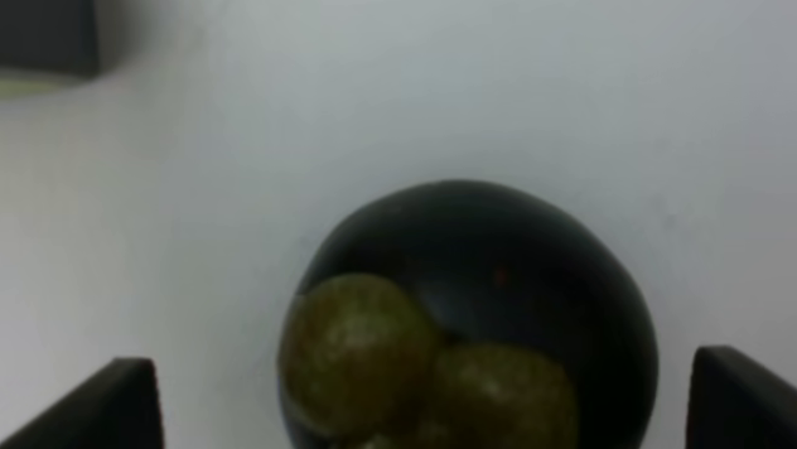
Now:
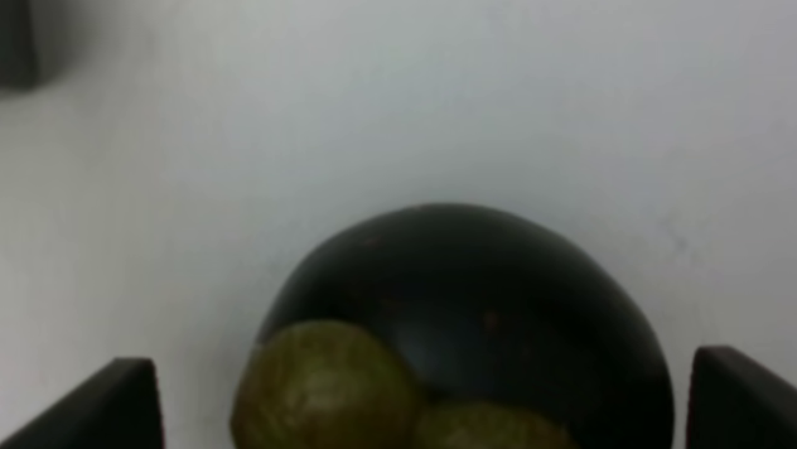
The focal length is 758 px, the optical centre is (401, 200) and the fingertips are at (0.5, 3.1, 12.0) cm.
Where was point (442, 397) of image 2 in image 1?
[457, 340]
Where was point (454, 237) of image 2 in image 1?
[465, 207]
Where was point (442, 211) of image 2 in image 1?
[457, 186]
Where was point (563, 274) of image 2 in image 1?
[560, 239]
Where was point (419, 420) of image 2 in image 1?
[438, 358]
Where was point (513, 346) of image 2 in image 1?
[516, 299]
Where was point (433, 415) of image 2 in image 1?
[450, 353]
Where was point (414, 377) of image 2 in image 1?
[434, 323]
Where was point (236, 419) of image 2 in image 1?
[283, 357]
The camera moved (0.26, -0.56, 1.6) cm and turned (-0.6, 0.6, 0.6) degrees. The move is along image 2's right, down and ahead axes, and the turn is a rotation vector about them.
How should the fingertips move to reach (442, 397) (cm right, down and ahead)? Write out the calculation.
Match in image 1: (457, 340)
Lens distortion: small
Corrected for the turn = (457, 340) rotated by (0.6, -0.6, -0.6) degrees = (450, 331)
Shift in y = 331 - 397 = -66 px
Pixels from centre = 331 - 200 = 131 px
Depth = (focal length * move down - pixels from centre * move ahead) / shift = (758 * (-0.56) - 131 * 1.6) / (-66) = (-424.48 - 209.6) / (-66) = -634.08 / (-66) = 9.6 cm
Right of the camera = (x - centre x) * depth / focal length = (442 - 401) * 9.6 / 758 = 0.5 cm
Down from the camera = (y - centre y) * depth / focal length = (397 - 200) * 9.6 / 758 = 2.5 cm
Offset = (right, down, depth) - fingertips = (0.5, 2.5, 9.6) - (0.5, 3.1, 12.0) = (0.0, -0.6, -2.4) cm
Would the fingertips close on that exact spot? maybe
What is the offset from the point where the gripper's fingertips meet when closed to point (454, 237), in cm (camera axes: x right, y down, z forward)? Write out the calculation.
Match in image 1: (465, 207)
Lens distortion: small
Corrected for the turn = (465, 207) rotated by (0.6, -0.6, -0.6) degrees = (457, 198)
Shift in y = 198 - 237 = -39 px
Pixels from centre = 198 - 200 = -2 px
Depth = (focal length * move down - pixels from centre * move ahead) / shift = (758 * (-0.56) - (-2) * 1.6) / (-39) = (-424.48 - (-3.2)) / (-39) = -421.28 / (-39) = 10.8 cm
Right of the camera = (x - centre x) * depth / focal length = (454 - 401) * 10.8 / 758 = 0.8 cm
Down from the camera = (y - centre y) * depth / focal length = (237 - 200) * 10.8 / 758 = 0.5 cm
Offset = (right, down, depth) - fingertips = (0.8, 0.5, 10.8) - (0.5, 3.1, 12.0) = (0.3, -2.6, -1.2) cm
Would the fingertips close on that exact spot? no
